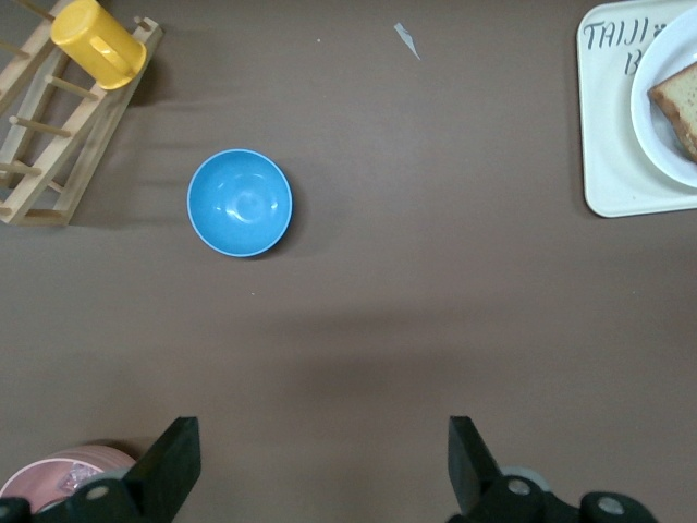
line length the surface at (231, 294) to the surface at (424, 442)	34.7 centimetres
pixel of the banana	Not in the image
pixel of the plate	(653, 120)
